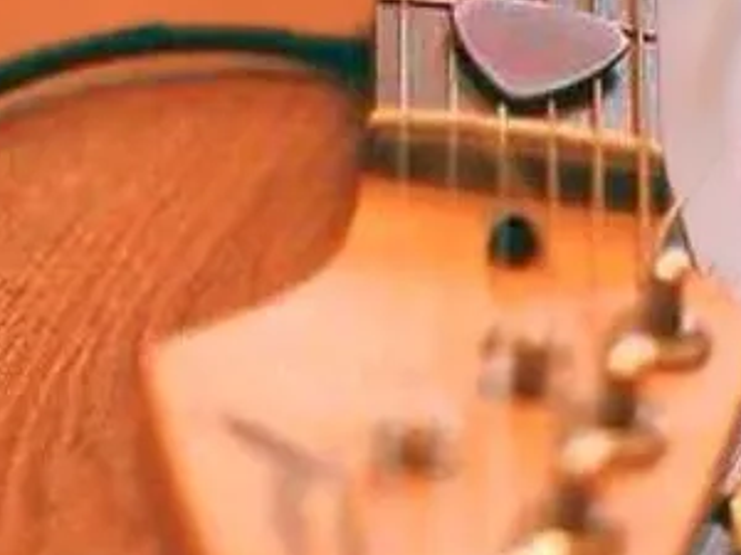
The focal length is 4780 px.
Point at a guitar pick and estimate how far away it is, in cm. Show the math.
Position in the image: (534, 45)
Edges: (458, 35), (621, 57)
Apparent span = sqrt((621 - 458)^2 + (57 - 35)^2) = 164 px
Real span ≈ 2.6 cm
Distance from the camera = focal length * real span / apparent span = 4780 * 2.6 / 164 = 75.8 cm
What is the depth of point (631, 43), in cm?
76.3
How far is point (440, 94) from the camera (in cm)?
74.8
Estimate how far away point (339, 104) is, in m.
0.80
